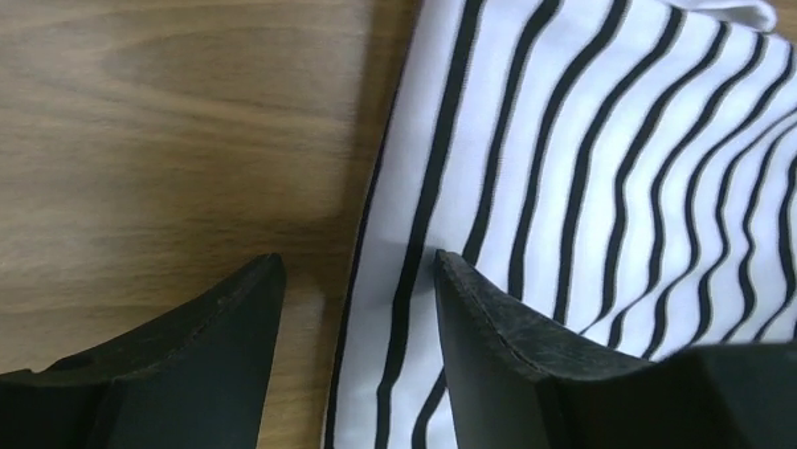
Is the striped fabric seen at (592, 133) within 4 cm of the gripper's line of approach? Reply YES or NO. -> NO
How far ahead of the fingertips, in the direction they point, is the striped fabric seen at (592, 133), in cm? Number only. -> 3
